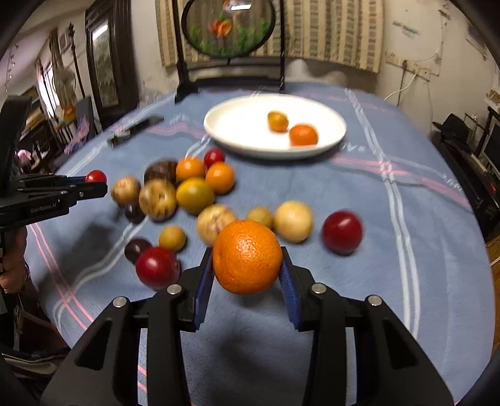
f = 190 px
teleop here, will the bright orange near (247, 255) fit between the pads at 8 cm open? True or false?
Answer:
true
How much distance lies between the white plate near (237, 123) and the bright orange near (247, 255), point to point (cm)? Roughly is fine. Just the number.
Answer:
33
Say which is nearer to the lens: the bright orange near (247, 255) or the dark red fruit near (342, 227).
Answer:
bright orange
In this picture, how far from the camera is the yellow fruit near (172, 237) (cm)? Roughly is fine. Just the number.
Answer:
17
